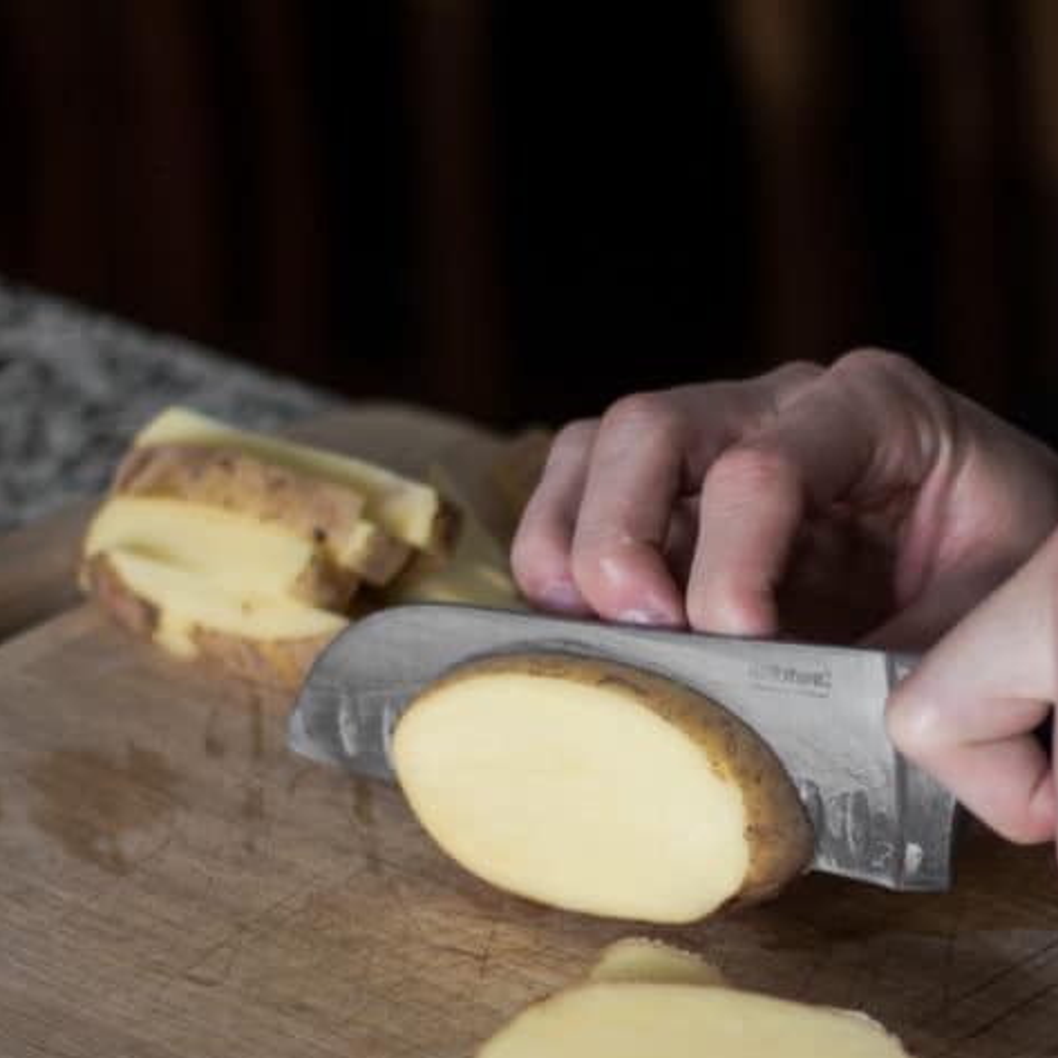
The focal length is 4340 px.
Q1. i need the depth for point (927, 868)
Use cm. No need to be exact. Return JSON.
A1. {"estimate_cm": 97}

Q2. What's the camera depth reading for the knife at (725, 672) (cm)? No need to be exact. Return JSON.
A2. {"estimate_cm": 97}

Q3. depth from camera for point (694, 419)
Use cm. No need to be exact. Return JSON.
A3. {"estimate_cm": 104}

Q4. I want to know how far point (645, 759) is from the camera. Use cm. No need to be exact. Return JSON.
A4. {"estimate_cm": 97}

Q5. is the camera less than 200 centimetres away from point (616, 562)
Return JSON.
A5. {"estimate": true}

